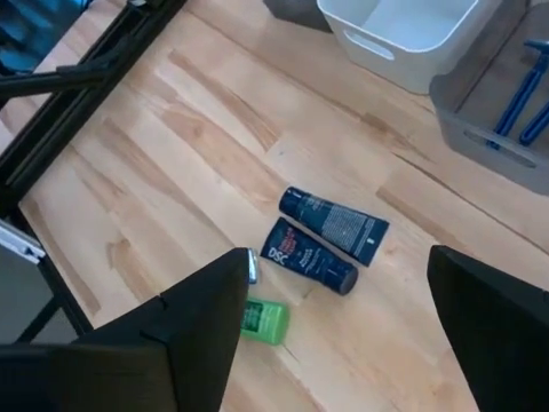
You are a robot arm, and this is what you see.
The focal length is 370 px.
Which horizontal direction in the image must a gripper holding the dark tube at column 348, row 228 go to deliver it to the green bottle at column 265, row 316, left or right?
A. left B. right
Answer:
A
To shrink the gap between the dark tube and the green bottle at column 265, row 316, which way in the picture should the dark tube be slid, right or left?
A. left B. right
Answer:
A
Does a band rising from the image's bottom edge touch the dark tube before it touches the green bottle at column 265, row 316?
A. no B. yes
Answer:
A
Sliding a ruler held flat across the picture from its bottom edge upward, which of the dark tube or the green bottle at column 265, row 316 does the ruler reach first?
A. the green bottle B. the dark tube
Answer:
A
